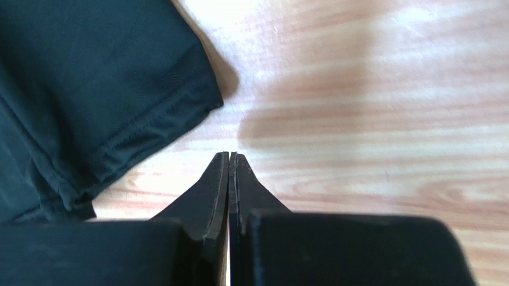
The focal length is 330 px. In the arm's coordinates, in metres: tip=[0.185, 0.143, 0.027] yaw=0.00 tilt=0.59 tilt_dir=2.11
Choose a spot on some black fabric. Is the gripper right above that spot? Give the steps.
Black fabric: at (60, 82)
Going straight down, the gripper lands at: (237, 146)
Error right in the image: about -0.100 m
Error up in the image: about 0.026 m
Image right, in the arm's axes = (cos(yaw), sin(yaw)) = (cos(0.00), sin(0.00)) = (1.000, 0.000)
Image up, in the arm's axes = (-sin(yaw), cos(yaw)) = (0.000, 1.000)
Move = error right * image right + error up * image up = -0.100 * (1.000, 0.000) + 0.026 * (0.000, 1.000) = (-0.100, 0.026) m
Goal = tip + move = (0.185, 0.143) + (-0.100, 0.026) = (0.085, 0.169) m
Distance to move = sqrt((-0.100)^2 + 0.026^2) = 0.103 m
Lined up (within 0.02 m)? 0.103 >= 0.02, so no
